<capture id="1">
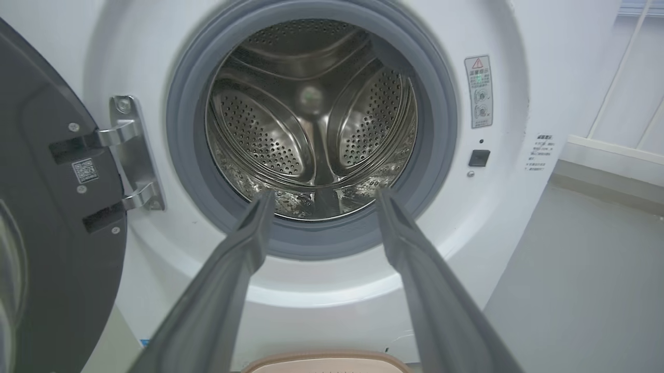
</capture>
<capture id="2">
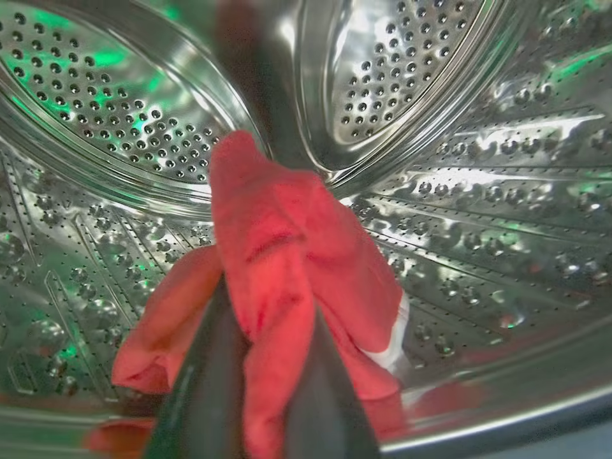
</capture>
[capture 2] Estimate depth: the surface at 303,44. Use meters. 0.310
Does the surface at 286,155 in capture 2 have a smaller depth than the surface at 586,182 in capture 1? yes
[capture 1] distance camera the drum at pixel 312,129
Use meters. 0.703
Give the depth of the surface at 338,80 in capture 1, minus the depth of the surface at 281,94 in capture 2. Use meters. 0.311
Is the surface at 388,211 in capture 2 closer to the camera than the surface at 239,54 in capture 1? yes
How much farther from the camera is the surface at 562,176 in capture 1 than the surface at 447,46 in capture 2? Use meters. 0.933
